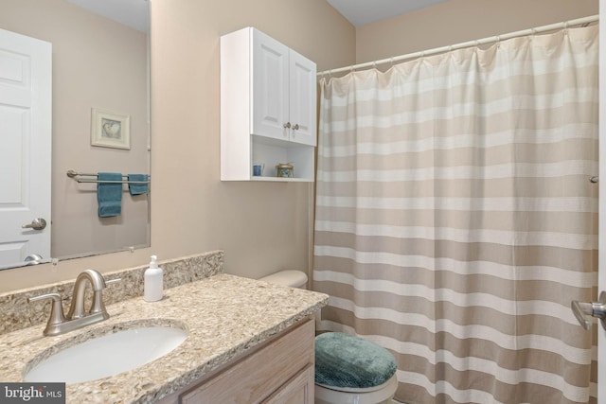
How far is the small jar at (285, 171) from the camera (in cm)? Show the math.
Endpoints: (276, 170), (293, 170)
Actual span: about 9.3 cm
Span in the image = 293 - 276 = 17 px
Focal length: about 340 px
Depth = focal length * actual span / span in the image = 340 * 9.3 / 17 = 186.0 cm
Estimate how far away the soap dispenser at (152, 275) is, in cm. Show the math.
Endpoints: (153, 255), (153, 302)
Actual span: about 16.2 cm
Span in the image = 302 - 255 = 47 px
Depth = focal length * actual span / span in the image = 340 * 16.2 / 47 = 117.2 cm
